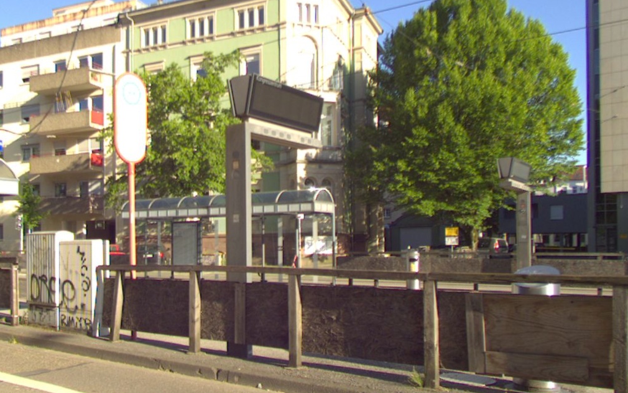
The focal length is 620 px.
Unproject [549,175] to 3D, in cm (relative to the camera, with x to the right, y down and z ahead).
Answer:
(1054, -86, 3117)

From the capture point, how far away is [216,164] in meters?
29.9

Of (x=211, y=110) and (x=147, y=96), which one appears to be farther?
(x=211, y=110)

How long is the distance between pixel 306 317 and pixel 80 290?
373 cm

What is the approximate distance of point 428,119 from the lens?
30798 mm

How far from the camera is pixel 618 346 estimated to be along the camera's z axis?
16.7ft

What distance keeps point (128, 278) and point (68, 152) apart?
118 ft

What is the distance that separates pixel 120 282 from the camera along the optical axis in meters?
7.96

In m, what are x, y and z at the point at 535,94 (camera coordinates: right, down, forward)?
(10.55, -4.76, 33.31)

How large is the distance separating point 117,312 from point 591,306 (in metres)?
5.40

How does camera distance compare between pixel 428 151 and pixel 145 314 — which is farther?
pixel 428 151

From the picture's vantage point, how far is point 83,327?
27.1 feet

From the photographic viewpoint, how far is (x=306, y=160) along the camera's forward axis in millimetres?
35090

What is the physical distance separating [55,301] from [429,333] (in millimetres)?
5539

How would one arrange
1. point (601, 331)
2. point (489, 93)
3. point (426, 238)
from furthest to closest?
point (426, 238) → point (489, 93) → point (601, 331)

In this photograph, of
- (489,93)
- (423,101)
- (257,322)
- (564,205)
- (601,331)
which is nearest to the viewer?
(601,331)

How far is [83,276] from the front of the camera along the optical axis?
27.2ft

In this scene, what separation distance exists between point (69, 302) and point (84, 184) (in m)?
34.1

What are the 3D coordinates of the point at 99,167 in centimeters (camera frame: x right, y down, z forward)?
(-1410, -190, 3941)

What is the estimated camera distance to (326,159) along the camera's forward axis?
35.8 metres

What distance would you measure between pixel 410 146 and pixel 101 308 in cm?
2374

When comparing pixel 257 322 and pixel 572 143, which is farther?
pixel 572 143

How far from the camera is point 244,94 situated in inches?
285
